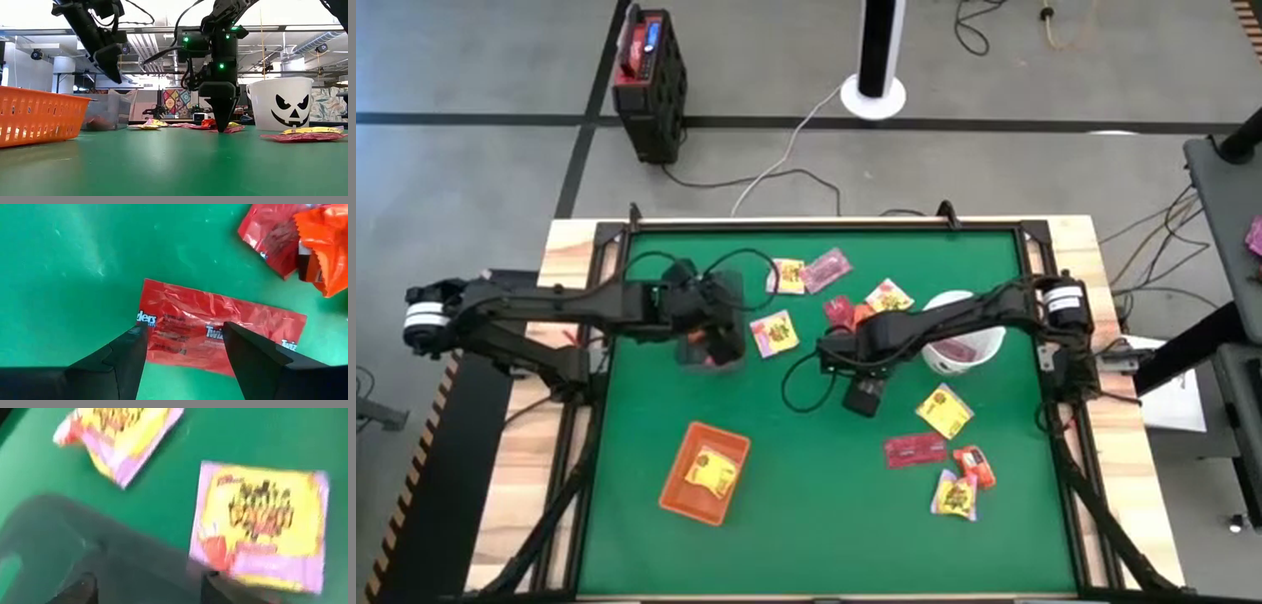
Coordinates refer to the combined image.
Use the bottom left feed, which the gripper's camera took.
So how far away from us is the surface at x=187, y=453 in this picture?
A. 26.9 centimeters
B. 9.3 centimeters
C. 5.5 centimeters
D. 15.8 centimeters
A.
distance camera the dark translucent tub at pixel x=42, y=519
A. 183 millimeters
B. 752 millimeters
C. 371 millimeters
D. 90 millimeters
A.
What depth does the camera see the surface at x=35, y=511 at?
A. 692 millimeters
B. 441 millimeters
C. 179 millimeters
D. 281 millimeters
C.
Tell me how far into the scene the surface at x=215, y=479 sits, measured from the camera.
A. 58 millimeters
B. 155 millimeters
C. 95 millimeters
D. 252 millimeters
D.
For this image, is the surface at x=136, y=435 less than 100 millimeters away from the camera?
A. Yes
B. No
B.
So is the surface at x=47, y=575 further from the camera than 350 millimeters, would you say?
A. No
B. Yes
A.
